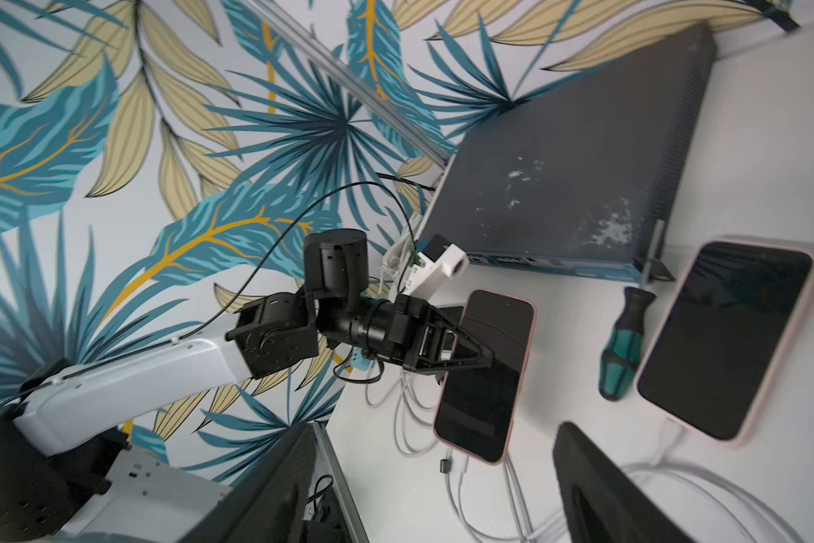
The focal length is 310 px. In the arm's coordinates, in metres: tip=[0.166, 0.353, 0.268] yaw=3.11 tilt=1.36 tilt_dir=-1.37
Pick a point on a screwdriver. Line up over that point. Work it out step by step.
Screwdriver: pixel (621, 355)
Where the gripper would land: (707, 531)
Error right in the picture ~ 0.002 m
Error up in the picture ~ 0.112 m
Picture right, in the arm's axes = (cos(yaw), sin(yaw)) = (cos(3.11), sin(3.11)) = (-1.000, 0.032)
Picture up, in the arm's axes = (-sin(yaw), cos(yaw)) = (-0.032, -1.000)
Move = error right * picture right + error up * picture up = 0.002 * (-1.000, 0.032) + 0.112 * (-0.032, -1.000) = (-0.006, -0.112) m
Target = tip + move = (0.166, 0.353) + (-0.006, -0.112) = (0.160, 0.241) m
Length of the move = sqrt((-0.006)**2 + (-0.112)**2) = 0.112 m
Lined up already (within 0.02 m)? 0.112 >= 0.02, so no
